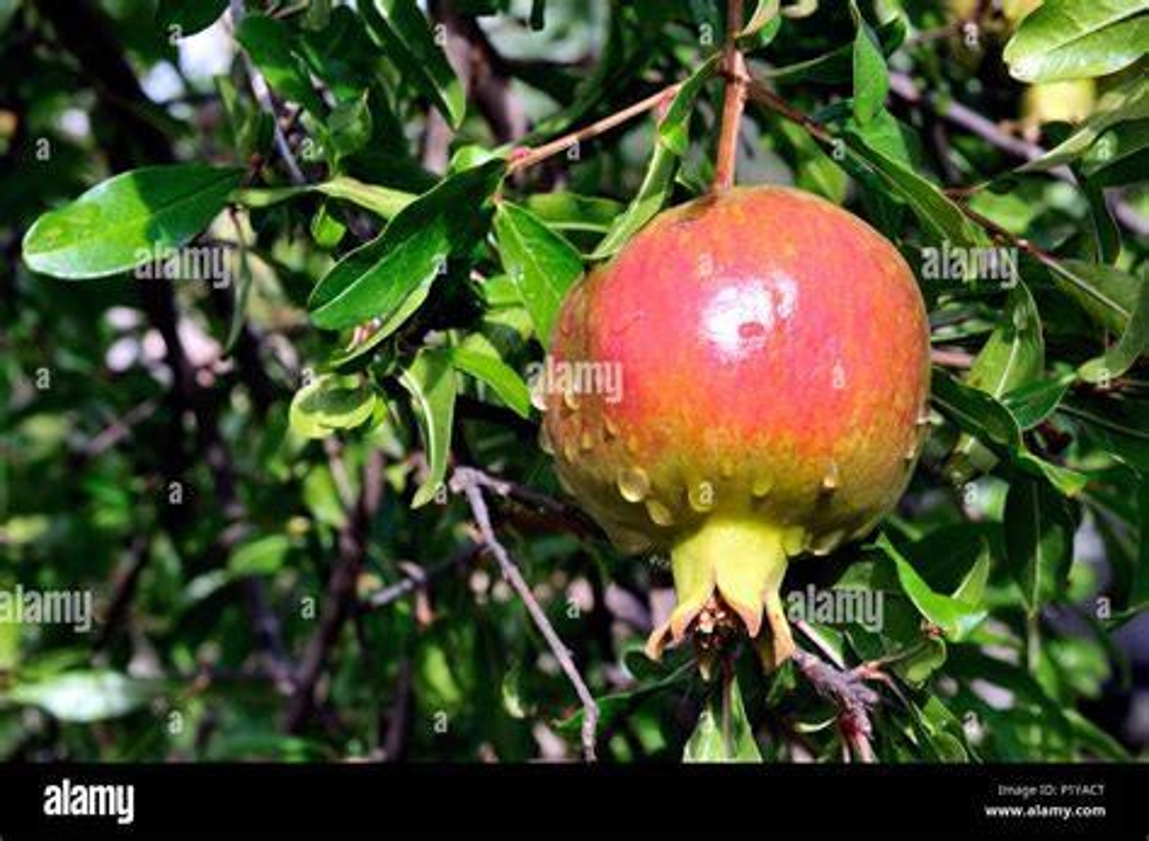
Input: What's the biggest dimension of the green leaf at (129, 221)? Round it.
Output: 0.05 m
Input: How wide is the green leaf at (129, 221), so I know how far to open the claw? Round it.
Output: 0.02 m
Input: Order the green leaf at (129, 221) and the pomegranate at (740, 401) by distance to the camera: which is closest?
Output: The pomegranate
